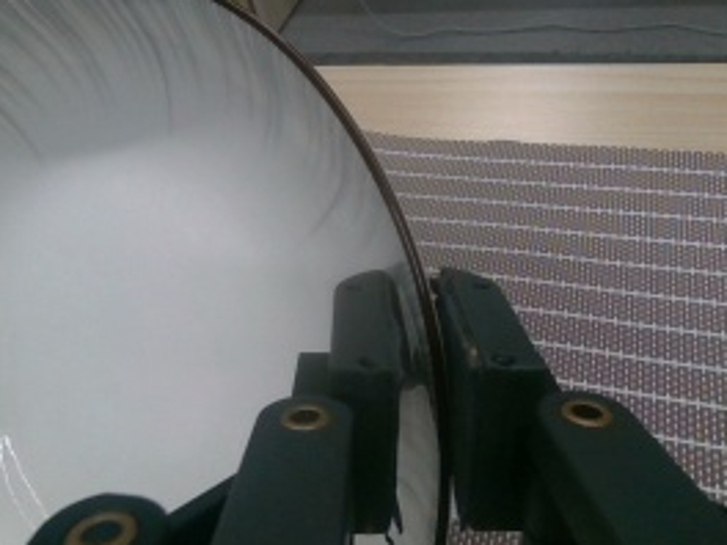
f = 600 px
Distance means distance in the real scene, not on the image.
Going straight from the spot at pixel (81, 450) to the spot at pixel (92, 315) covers 4.1 cm.
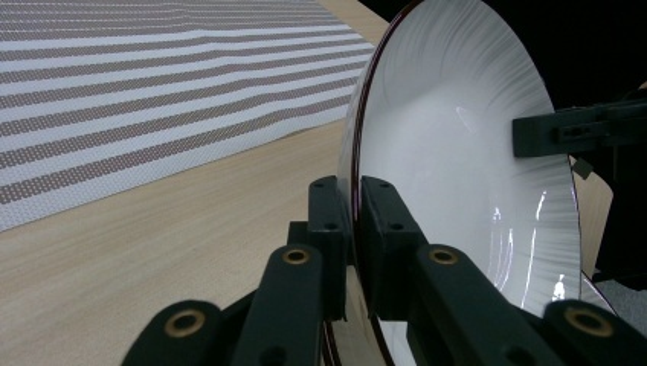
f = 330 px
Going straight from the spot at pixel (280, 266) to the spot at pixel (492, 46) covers 16.5 cm.
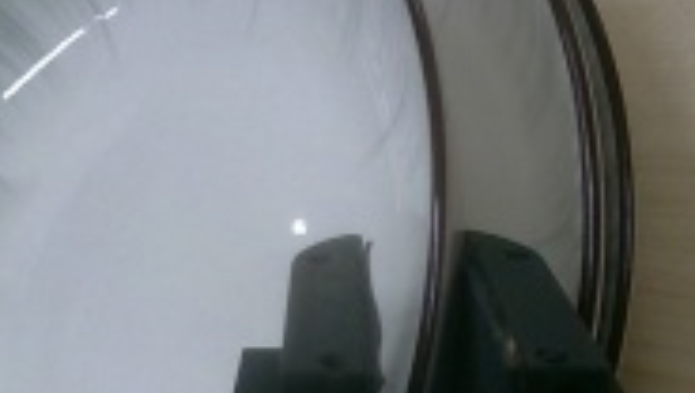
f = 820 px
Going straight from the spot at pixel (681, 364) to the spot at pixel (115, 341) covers 12.5 cm.
